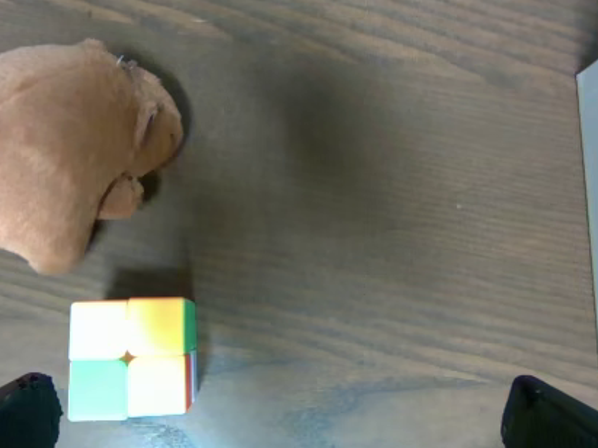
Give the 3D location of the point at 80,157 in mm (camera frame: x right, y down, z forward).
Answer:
(-91, -27, 191)

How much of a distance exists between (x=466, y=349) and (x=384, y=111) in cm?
14.6

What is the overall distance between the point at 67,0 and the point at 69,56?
0.12 m

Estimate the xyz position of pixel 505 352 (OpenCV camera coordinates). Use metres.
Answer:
(0.115, 0.072, 0.268)

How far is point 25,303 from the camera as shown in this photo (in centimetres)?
24.3

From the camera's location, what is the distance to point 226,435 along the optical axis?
24.1 centimetres

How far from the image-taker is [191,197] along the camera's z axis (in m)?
0.27

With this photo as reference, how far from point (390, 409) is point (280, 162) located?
0.492 ft

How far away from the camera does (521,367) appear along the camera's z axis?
26.8 cm

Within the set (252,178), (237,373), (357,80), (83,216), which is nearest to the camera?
(83,216)

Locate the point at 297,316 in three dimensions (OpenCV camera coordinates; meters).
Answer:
(-0.001, 0.051, 0.259)

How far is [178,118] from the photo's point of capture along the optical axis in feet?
0.79

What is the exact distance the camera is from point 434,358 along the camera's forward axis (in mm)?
263

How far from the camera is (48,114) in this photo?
0.594 feet

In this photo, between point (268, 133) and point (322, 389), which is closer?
point (322, 389)

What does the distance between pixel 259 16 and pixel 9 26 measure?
150 mm

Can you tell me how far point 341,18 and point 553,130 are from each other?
0.490 feet

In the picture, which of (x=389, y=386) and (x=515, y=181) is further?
(x=515, y=181)

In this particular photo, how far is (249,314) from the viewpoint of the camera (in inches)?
10.07

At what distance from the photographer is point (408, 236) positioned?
0.28m

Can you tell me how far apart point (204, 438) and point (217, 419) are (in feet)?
0.04

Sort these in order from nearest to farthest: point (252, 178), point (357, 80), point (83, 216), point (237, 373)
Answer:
point (83, 216)
point (237, 373)
point (252, 178)
point (357, 80)

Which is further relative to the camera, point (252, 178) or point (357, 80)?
point (357, 80)
